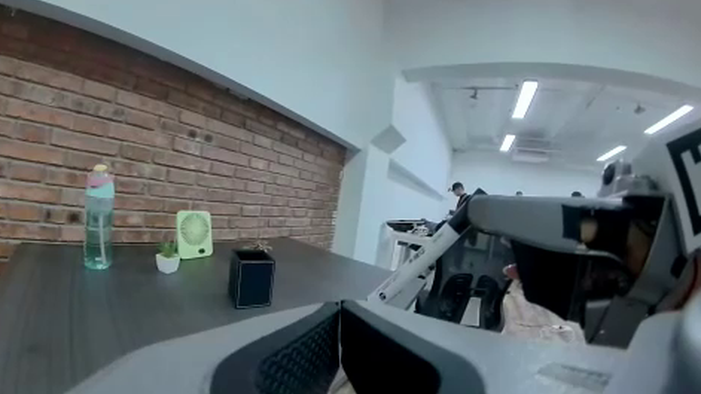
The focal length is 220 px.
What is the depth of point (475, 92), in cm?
305.1
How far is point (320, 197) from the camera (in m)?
1.55
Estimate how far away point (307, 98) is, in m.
1.13
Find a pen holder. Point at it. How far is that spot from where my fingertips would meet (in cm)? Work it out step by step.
Where the fingertips would meet: at (359, 294), depth ≈ 11.0 cm
Pen holder: at (252, 277), depth ≈ 47.8 cm
Ahead = object depth - fingertip depth = 47.8 - 11.0 = 36.8 cm
Right of the fingertips ≈ -21.9 cm
Down from the fingertips ≈ 14.5 cm
Distance = √(ahead² + right² + down²) = √(36.8² + (-21.9)² + 14.5²) = 45.2 cm
